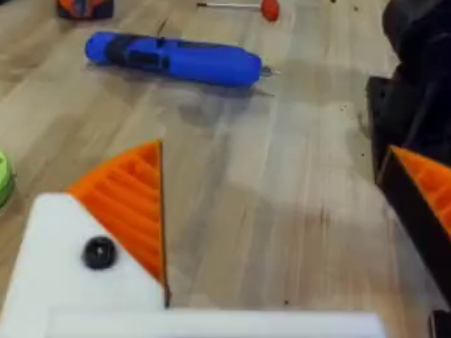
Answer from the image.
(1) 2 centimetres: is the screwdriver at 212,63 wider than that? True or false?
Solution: true
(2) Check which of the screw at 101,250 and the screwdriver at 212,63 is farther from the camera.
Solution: the screwdriver
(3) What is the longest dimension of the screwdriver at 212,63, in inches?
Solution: 9.2 inches
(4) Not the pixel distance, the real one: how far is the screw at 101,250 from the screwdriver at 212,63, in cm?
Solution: 42.1 centimetres
